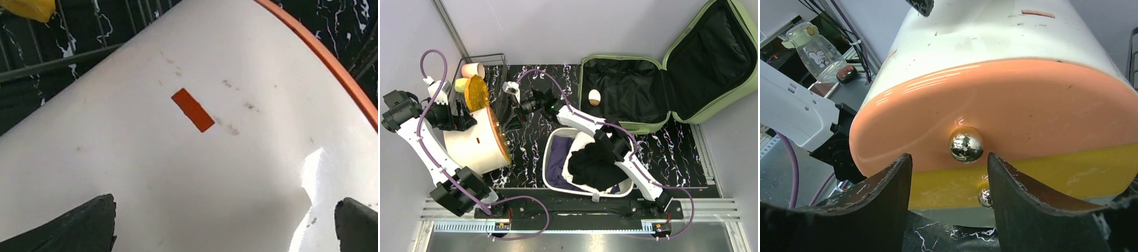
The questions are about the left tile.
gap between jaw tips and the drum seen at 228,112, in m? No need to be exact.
0.04
